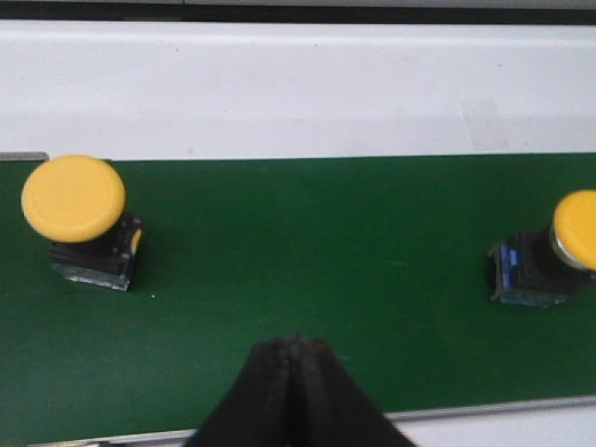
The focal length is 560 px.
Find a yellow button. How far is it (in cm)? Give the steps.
Pixel: (72, 200)
Opposite edges: (73, 156), (73, 242)
Size in the image = 242 − 156 = 86 px
Real size ≈ 3.8 cm
Distance = focal length × real size / size in the image = 560 × 3.8 / 86 = 24.7 cm
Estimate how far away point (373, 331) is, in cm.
30.3
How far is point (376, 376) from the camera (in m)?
0.294
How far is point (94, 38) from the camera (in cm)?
42.7
